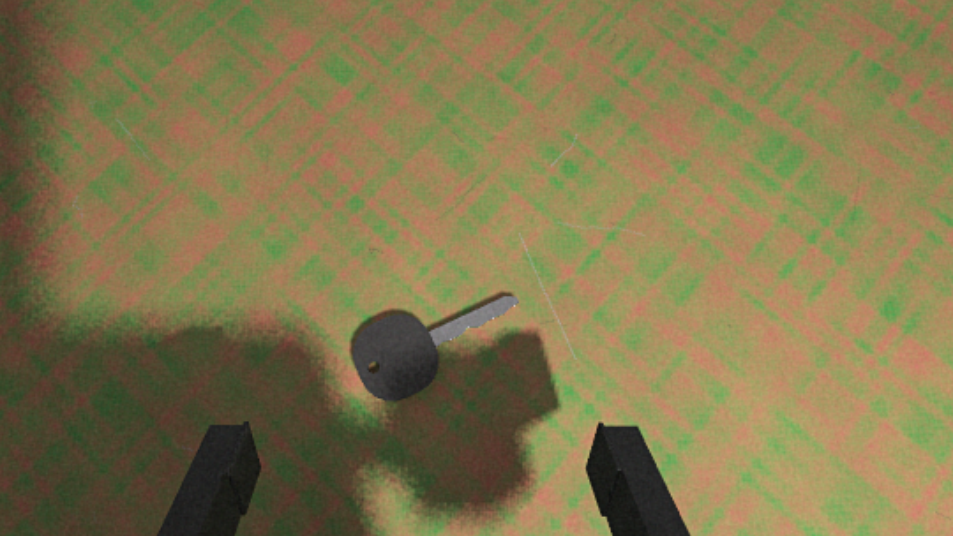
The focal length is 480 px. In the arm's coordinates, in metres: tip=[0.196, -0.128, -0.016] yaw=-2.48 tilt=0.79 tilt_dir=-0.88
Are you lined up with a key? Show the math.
Key: pixel (412, 349)
Spot straight below the gripper: (425, 434)
Error right in the picture ≈ -0.005 m
Error up in the picture ≈ 0.028 m
Picture right, in the arm's axes = (cos(yaw), sin(yaw)) = (cos(-2.48), sin(-2.48)) = (-0.789, -0.614)
Picture up, in the arm's axes = (-sin(yaw), cos(yaw)) = (0.614, -0.789)
Move = error right * picture right + error up * picture up = -0.005 * (-0.789, -0.614) + 0.028 * (0.614, -0.789) = (0.021, -0.019) m
New position = tip + move = (0.196, -0.128) + (0.021, -0.019) = (0.217, -0.147) m
Length of the move = sqrt(0.021^2 + (-0.019)^2) = 0.028 m
Lined up (within 0.02 m)? 0.028 >= 0.02, so no
